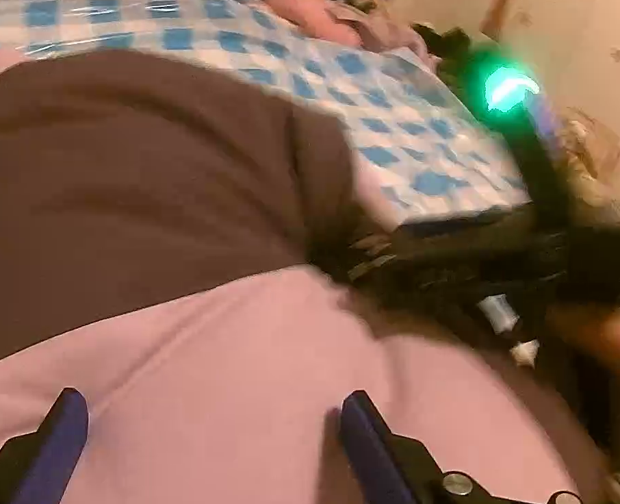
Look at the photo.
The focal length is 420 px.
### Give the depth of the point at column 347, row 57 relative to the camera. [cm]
About 93.0 cm from the camera.

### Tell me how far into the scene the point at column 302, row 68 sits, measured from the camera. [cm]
79.9 cm.

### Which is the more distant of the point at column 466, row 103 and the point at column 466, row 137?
The point at column 466, row 103 is the farther one.

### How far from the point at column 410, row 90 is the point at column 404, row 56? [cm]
The distance is about 12.3 cm.

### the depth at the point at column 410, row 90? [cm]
96.1 cm from the camera.

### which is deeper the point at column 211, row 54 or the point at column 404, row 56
It's the point at column 404, row 56.

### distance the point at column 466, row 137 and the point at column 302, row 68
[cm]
It's about 36.5 cm.

